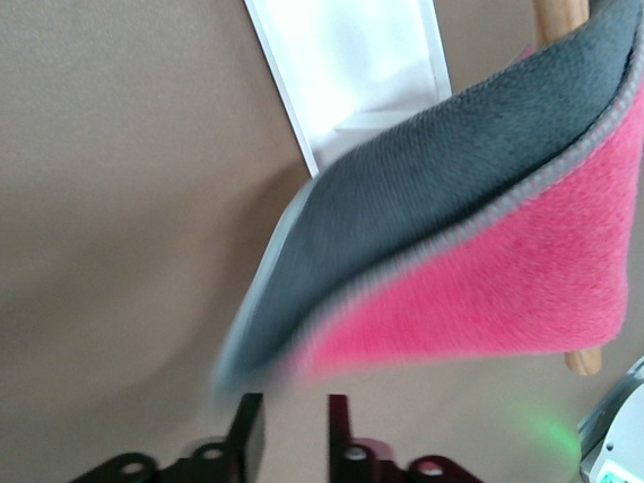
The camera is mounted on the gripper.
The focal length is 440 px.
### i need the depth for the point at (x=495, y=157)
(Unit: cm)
It's 12.8cm away.

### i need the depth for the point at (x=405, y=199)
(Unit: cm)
Estimated at 13.9cm.

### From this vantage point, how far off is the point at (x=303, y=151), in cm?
The depth is 23.3cm.

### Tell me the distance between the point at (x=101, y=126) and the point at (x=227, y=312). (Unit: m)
They're about 0.108m apart.

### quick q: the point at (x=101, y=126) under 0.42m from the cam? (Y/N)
Y

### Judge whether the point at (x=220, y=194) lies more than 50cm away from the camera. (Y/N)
N

